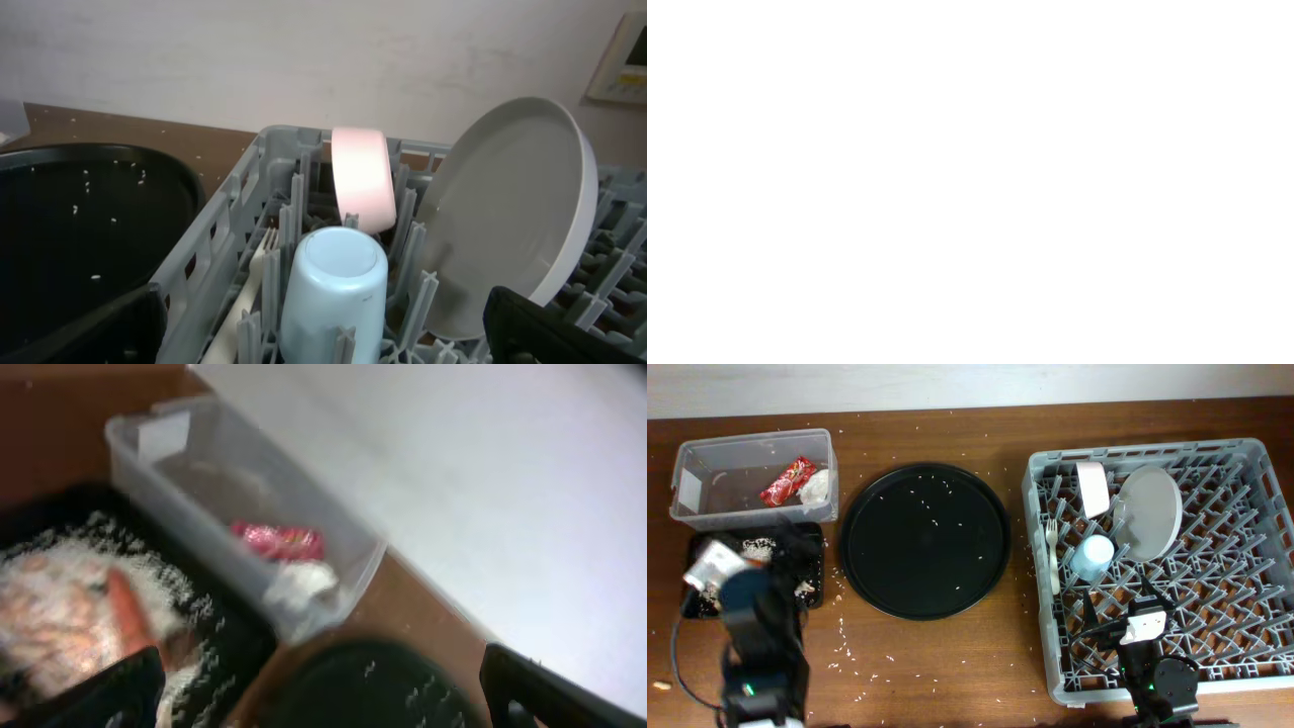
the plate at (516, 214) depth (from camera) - 23.6 centimeters.
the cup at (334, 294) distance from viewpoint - 18.3 centimeters.
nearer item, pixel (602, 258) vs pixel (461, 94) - Pixel (602, 258).
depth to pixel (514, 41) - 50.6 centimeters.
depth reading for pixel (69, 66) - 63.1 centimeters.
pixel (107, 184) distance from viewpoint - 43.2 centimeters.
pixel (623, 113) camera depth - 53.4 centimeters.
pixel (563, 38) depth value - 49.5 centimeters.
